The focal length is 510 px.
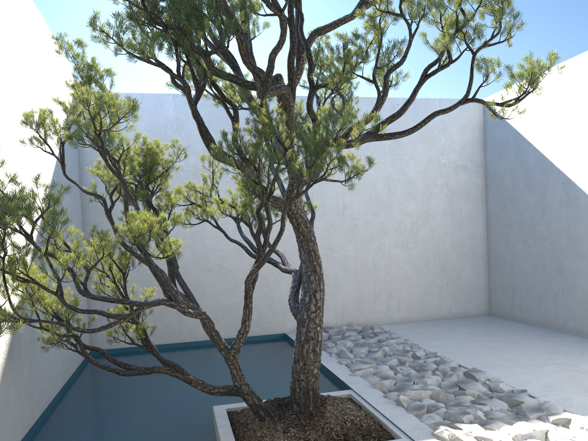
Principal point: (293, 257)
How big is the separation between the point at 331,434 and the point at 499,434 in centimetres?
89

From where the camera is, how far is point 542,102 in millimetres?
5429

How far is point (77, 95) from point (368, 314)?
4.79m

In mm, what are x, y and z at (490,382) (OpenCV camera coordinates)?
(1401, 893, 3617)

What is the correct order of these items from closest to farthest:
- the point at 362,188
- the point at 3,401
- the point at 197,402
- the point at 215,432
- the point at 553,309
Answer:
the point at 3,401 → the point at 215,432 → the point at 197,402 → the point at 553,309 → the point at 362,188

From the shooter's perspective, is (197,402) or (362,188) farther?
(362,188)

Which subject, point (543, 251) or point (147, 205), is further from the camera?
point (543, 251)

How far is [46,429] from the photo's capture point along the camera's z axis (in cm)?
330

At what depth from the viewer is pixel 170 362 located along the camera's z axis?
292cm

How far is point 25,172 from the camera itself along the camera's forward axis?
3396 millimetres

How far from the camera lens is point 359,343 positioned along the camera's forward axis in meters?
5.20

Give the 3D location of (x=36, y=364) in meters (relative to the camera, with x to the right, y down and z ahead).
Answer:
(-1.72, 0.72, 3.40)

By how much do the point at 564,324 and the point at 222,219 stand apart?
3825 millimetres

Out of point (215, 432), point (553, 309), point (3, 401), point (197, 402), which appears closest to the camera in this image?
point (3, 401)

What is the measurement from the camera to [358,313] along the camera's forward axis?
6148mm

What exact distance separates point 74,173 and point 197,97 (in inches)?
132

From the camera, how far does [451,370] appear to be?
13.2 feet

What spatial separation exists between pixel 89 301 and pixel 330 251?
2.75 metres

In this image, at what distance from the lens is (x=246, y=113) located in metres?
5.77

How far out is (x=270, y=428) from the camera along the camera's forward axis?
9.43 ft

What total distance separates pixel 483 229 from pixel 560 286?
1.40 m

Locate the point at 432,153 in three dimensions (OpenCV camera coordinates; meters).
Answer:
(1.72, -1.29, 6.31)
